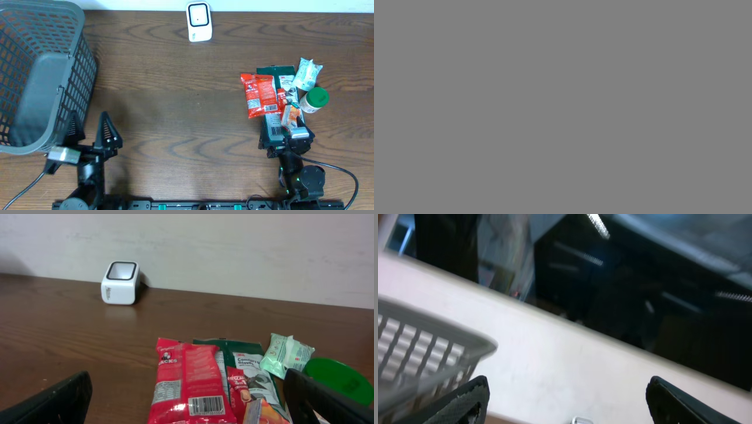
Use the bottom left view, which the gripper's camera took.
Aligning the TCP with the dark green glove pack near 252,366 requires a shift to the right.
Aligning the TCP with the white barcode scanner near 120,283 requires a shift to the left.
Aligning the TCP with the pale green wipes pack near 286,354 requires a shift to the right.
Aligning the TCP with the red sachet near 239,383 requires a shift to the right.
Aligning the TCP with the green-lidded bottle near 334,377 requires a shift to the right.
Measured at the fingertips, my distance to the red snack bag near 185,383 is 173 mm.
